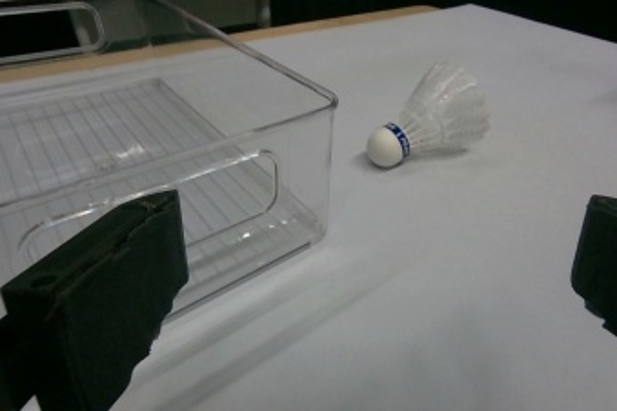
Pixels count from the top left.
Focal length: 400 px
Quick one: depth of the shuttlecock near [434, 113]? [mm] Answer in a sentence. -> The shuttlecock near [434, 113] appears at a camera distance of 261mm.
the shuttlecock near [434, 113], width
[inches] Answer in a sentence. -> A grasp on the shuttlecock near [434, 113] requires a jaw opening of about 2.6in.
